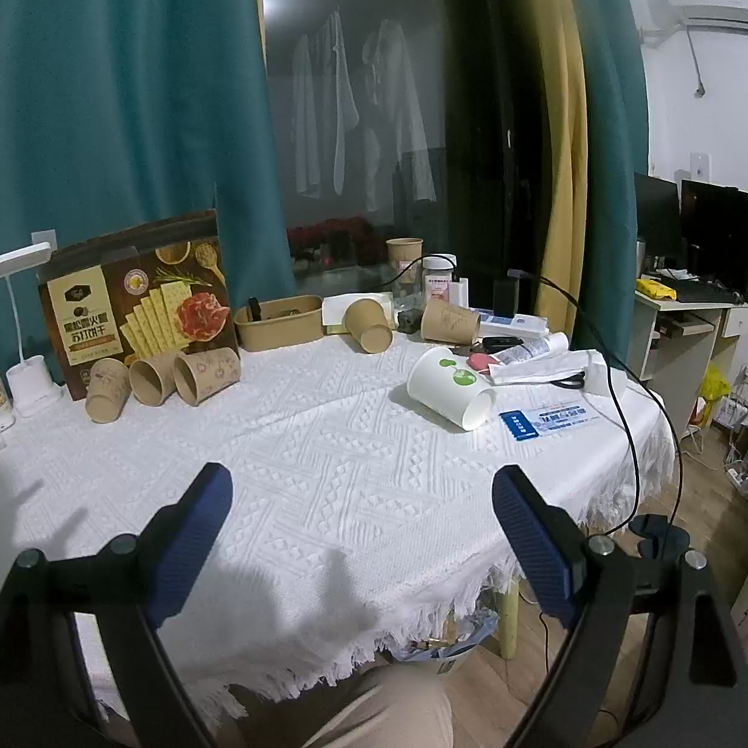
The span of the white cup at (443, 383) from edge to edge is 60mm.
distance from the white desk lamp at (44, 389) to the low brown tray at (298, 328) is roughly 517mm
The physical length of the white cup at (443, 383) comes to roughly 103mm.
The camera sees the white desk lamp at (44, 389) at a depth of 518mm.
